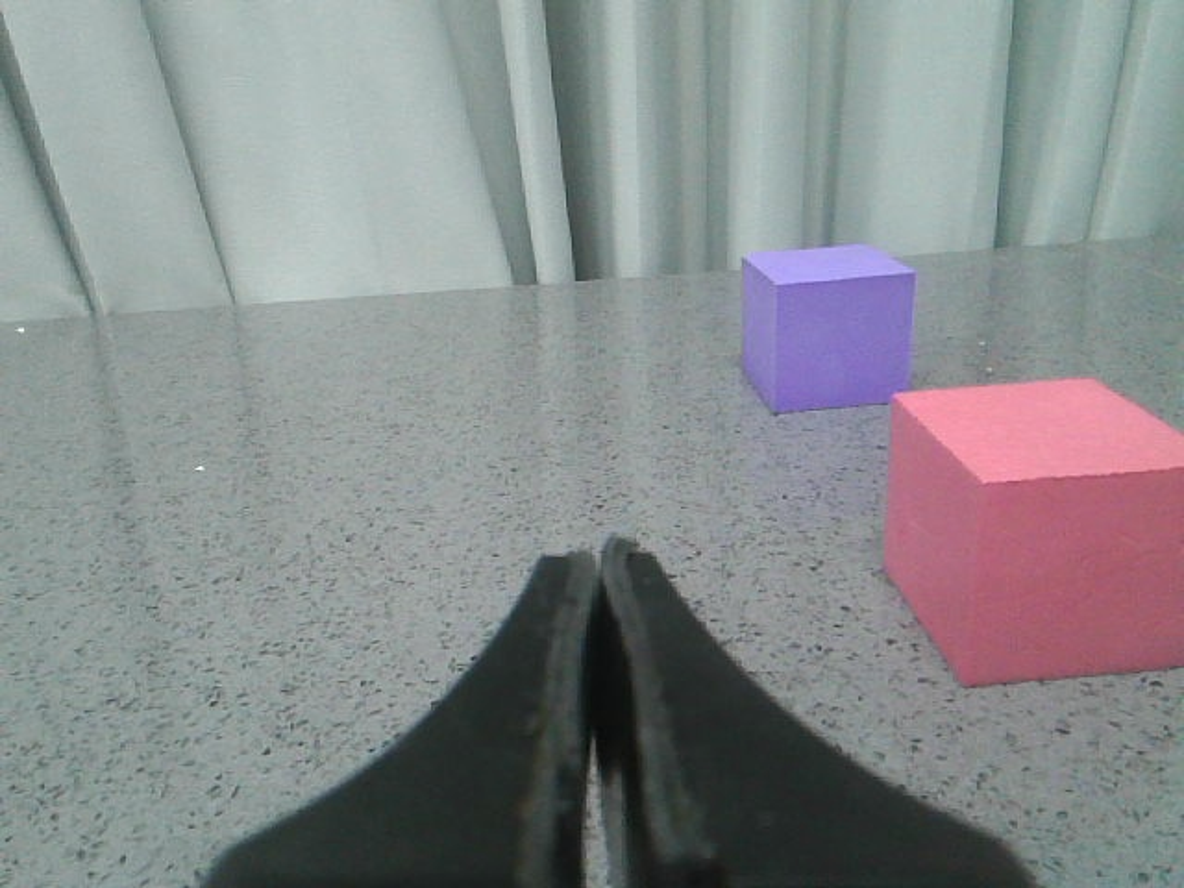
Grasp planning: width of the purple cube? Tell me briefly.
Probably around 7.6 centimeters.

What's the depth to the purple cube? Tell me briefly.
Roughly 38.8 centimeters from the viewpoint.

